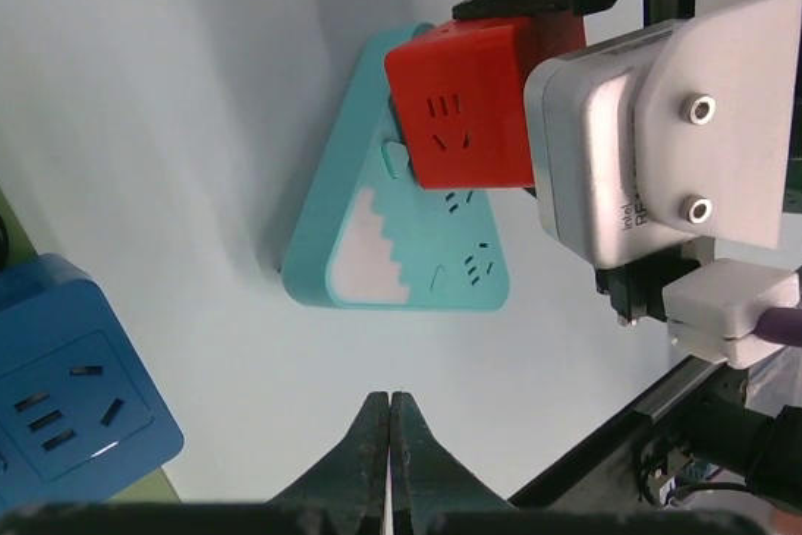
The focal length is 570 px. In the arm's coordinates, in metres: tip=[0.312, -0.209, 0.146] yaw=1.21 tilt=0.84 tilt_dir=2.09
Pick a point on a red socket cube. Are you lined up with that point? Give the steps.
Red socket cube: at (456, 78)
Going straight down, the gripper lands at: (215, 314)
Error right in the image ≈ 0.069 m
Error up in the image ≈ 0.092 m
Image right, in the arm's axes = (cos(yaw), sin(yaw)) = (cos(1.21), sin(1.21)) = (0.353, 0.936)
Image up, in the arm's axes = (-sin(yaw), cos(yaw)) = (-0.936, 0.353)
Move = error right · image right + error up · image up = 0.069 · (0.353, 0.936) + 0.092 · (-0.936, 0.353) = (-0.062, 0.097) m
New position = tip + move = (0.312, -0.209) + (-0.062, 0.097) = (0.250, -0.112) m
Length of the move = √((-0.062)² + 0.097²) = 0.115 m
Lined up (within 0.02 m)? 0.115 ≥ 0.02, so no
